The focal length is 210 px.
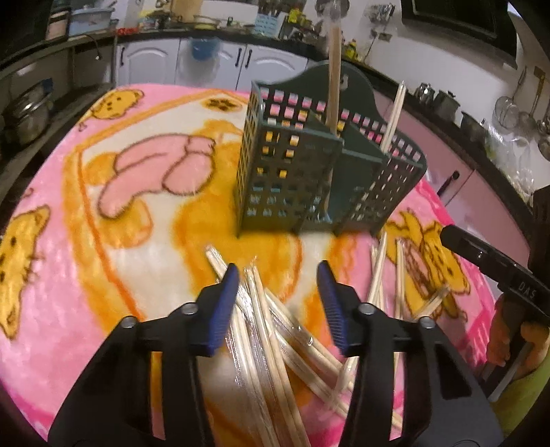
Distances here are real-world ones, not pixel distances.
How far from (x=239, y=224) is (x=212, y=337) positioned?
126 mm

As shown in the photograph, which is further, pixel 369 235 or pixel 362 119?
pixel 369 235

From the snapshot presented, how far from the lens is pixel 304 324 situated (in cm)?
15.3

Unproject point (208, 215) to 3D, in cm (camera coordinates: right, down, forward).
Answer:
(-6.4, -0.4, 19.9)

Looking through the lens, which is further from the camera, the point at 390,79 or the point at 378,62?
the point at 378,62

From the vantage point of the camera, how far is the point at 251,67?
1.074 metres

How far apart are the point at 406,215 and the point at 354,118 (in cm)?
18.2

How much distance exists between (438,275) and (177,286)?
12.90 inches

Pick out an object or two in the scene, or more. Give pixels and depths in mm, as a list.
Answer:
- pink cartoon blanket (102, 275): 127 mm
- dark green perforated utensil holder (292, 171): 156 mm

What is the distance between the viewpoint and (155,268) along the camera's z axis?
0.148 metres

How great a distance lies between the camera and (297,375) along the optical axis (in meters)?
0.121

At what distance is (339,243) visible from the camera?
0.222 metres

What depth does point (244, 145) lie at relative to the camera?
0.594ft

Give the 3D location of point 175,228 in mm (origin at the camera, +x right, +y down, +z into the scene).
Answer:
(-90, 8, 179)

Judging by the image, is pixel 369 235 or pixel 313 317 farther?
pixel 369 235

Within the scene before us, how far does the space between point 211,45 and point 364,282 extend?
1.301 metres

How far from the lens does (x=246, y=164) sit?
160 mm

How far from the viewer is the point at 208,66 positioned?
3.296 feet
